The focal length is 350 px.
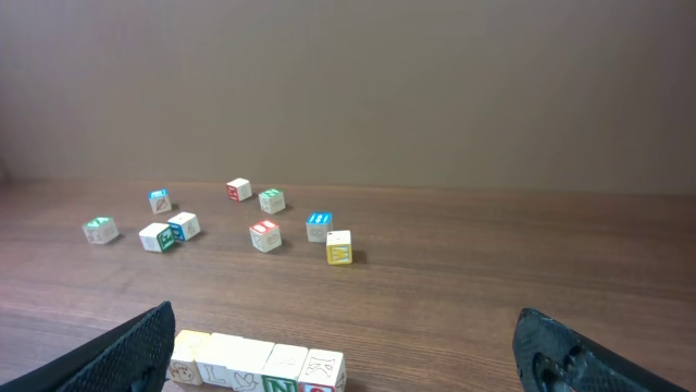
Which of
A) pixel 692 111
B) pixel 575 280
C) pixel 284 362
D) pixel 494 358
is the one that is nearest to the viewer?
pixel 284 362

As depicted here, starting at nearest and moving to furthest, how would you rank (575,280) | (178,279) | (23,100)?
(575,280), (178,279), (23,100)

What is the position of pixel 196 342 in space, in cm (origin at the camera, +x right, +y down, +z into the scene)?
(-12.7, 12.6, 29.9)

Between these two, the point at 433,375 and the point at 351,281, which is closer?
the point at 433,375

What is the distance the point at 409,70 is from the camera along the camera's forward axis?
1.779 ft

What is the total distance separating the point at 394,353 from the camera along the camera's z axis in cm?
30.8

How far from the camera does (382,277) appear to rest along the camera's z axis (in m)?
0.402

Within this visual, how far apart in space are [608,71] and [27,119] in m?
1.112

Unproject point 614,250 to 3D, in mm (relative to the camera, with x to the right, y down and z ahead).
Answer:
(318, 66, 411)

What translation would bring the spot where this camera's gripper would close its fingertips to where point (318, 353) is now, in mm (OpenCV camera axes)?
(-21, 90, 183)

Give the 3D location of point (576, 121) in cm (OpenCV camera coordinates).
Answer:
(34.1, -10.8, 51.5)

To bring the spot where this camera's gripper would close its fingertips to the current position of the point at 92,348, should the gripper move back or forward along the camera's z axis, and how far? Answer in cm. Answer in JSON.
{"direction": "back", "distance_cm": 2.7}

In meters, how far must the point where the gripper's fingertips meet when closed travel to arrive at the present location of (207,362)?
0.236

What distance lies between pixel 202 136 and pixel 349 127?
0.975 feet

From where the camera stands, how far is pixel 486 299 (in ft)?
1.169

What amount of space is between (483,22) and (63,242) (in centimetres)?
70.6

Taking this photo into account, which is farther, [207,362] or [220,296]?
[220,296]

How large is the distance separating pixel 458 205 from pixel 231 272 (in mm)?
342

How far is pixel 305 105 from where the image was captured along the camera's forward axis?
0.609 m

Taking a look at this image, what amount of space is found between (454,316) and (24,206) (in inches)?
32.09

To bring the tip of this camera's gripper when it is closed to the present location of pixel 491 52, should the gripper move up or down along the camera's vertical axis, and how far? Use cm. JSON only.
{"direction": "up", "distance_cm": 23.9}

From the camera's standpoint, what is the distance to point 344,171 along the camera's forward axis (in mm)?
646

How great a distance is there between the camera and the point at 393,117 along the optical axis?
0.580 metres

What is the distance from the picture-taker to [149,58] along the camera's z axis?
2.114 ft

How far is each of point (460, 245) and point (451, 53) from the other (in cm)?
28.1

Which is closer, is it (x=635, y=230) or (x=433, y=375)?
(x=433, y=375)

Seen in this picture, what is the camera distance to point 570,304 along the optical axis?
341 millimetres
